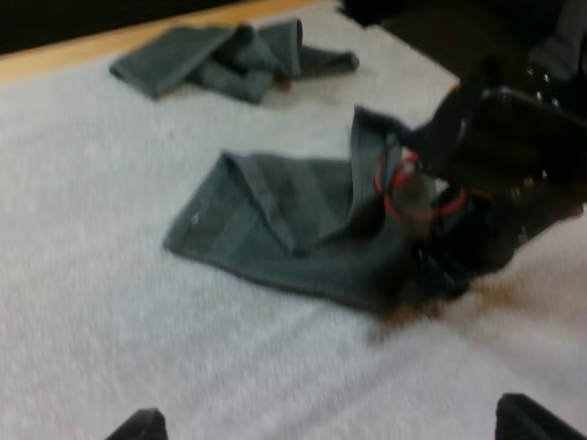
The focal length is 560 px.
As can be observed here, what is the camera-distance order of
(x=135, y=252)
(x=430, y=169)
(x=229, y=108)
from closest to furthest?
(x=430, y=169), (x=135, y=252), (x=229, y=108)

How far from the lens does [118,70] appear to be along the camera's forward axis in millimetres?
602

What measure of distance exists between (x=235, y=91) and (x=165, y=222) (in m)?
0.210

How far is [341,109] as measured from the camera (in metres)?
0.638

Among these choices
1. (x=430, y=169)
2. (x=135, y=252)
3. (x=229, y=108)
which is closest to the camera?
(x=430, y=169)

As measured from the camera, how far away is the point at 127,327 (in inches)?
16.23

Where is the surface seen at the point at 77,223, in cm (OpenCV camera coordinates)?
(-18.8, -0.5, 46.7)

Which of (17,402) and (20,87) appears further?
(20,87)

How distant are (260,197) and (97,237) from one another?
0.143 m

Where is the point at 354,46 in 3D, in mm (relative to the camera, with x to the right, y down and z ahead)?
(67, -243, 743)

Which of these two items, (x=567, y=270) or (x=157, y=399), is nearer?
(x=157, y=399)

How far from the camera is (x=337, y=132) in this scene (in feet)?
1.995

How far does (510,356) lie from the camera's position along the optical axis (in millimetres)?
457

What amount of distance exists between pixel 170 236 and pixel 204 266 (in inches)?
1.63

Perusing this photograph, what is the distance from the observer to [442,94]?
0.693m

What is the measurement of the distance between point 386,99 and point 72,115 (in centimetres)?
34.6

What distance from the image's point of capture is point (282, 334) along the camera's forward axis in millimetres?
430

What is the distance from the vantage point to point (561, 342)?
0.478m

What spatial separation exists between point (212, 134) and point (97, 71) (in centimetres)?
15.8

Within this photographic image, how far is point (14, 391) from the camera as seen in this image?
1.205 ft

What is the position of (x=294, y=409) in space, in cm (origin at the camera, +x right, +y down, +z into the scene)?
(-0.6, 12.6, 39.4)

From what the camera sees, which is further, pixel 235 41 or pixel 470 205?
pixel 235 41

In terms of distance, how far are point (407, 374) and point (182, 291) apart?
0.610ft
